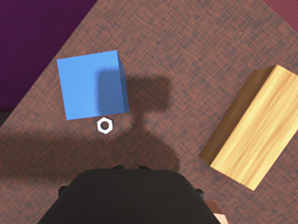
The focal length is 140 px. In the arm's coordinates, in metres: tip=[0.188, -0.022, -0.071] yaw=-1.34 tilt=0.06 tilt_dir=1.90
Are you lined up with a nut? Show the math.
Nut: at (101, 124)
Where the gripper would land: (131, 163)
Offset right in the image ≈ -0.036 m
Offset up in the image ≈ 0.047 m
Image right, in the arm's axes = (cos(yaw), sin(yaw)) = (cos(-1.34), sin(-1.34)) = (0.229, -0.973)
Image up, in the arm's axes = (-sin(yaw), cos(yaw)) = (0.973, 0.229)
Move = offset right × image right + offset up × image up = -0.036 × (0.229, -0.973) + 0.047 × (0.973, 0.229) = (0.037, 0.046) m
Target = tip + move = (0.188, -0.022) + (0.037, 0.046) = (0.225, 0.024) m
Length of the move = √(0.037² + 0.046²) = 0.059 m
Lined up (within 0.02 m)? 0.059 ≥ 0.02, so no
